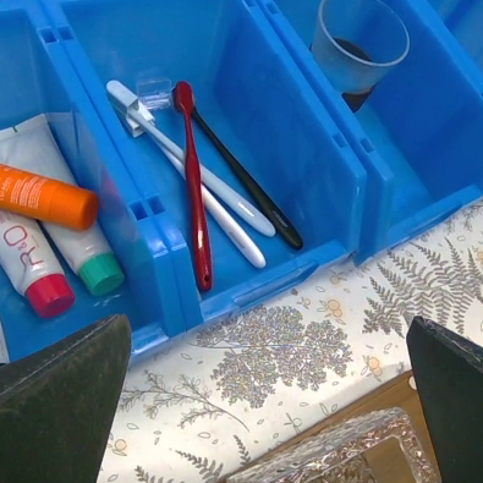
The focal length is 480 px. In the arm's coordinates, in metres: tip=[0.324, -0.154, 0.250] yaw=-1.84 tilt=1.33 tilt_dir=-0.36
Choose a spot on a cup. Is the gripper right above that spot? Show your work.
Cup: at (361, 37)
Spot straight below the gripper: (172, 421)
Error right in the picture ≈ 0.144 m
Error up in the picture ≈ 0.366 m
Picture right, in the arm's axes = (cos(yaw), sin(yaw)) = (cos(-1.84), sin(-1.84)) = (-0.266, -0.964)
Picture up, in the arm's axes = (-sin(yaw), cos(yaw)) = (0.964, -0.266)
Move = error right · picture right + error up · picture up = 0.144 · (-0.266, -0.964) + 0.366 · (0.964, -0.266) = (0.315, -0.236) m
Target = tip + move = (0.324, -0.154) + (0.315, -0.236) = (0.639, -0.390) m
Length of the move = √(0.315² + (-0.236)²) = 0.394 m
Lined up (within 0.02 m)? 0.394 ≥ 0.02, so no
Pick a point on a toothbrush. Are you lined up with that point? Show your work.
Toothbrush: at (184, 100)
Spot straight below the gripper: (172, 421)
Error right in the picture ≈ -0.019 m (measured parallel to the ground, though from here the point appears right of the landing spot)
Error up in the picture ≈ 0.258 m
Picture right, in the arm's axes = (cos(yaw), sin(yaw)) = (cos(-1.84), sin(-1.84)) = (-0.266, -0.964)
Picture up, in the arm's axes = (-sin(yaw), cos(yaw)) = (0.964, -0.266)
Move = error right · picture right + error up · picture up = -0.019 · (-0.266, -0.964) + 0.258 · (0.964, -0.266) = (0.254, -0.050) m
Target = tip + move = (0.324, -0.154) + (0.254, -0.050) = (0.578, -0.204) m
Length of the move = √(0.254² + (-0.050)²) = 0.259 m
Lined up (within 0.02 m)? 0.259 ≥ 0.02, so no
